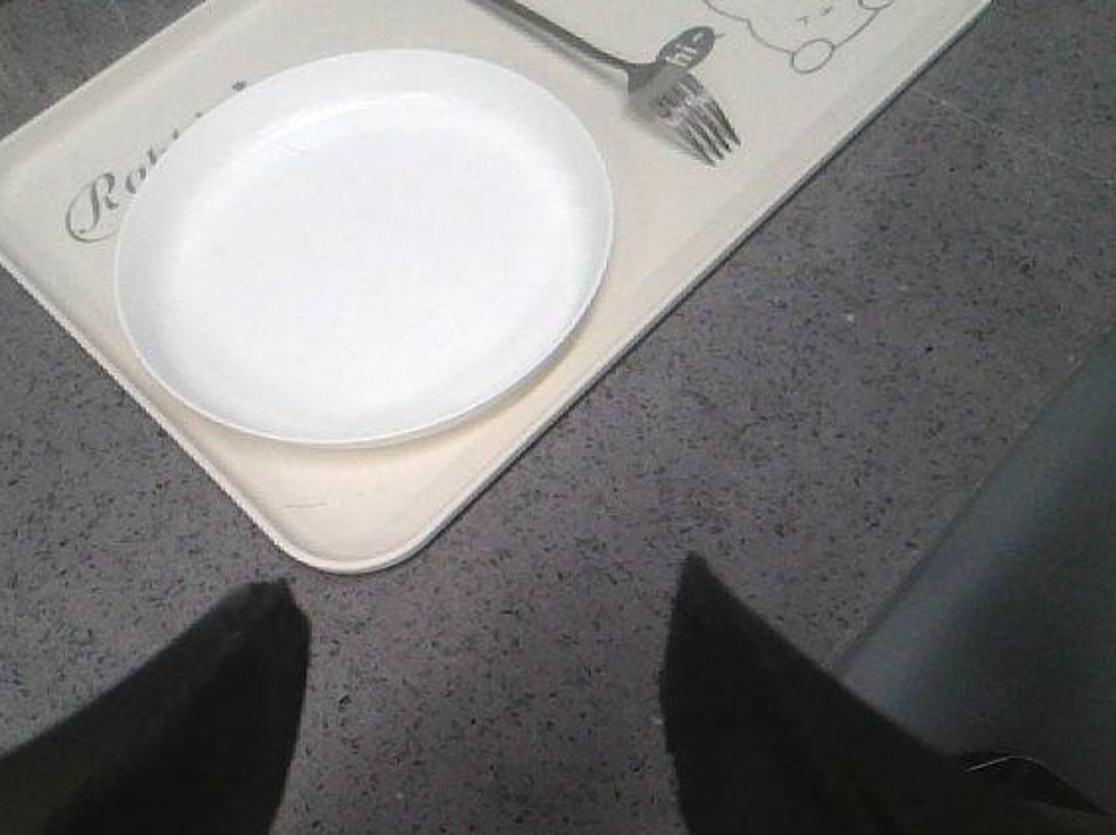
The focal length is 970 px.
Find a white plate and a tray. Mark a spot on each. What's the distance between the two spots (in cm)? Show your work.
White plate: pixel (368, 245), depth ~ 37.2 cm
Tray: pixel (52, 188), depth ~ 41.0 cm
Gap in the image plane ~ 14.0 cm
Depth gap = 41.0 - 37.2 = 3.8 cm
Total distance = sqrt(gap in the image plane**2 + depth gap**2) = sqrt(14.0**2 + 3.8**2) = 14.5 cm
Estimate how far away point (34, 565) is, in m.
0.325
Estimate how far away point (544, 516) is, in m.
0.312
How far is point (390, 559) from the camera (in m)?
0.305
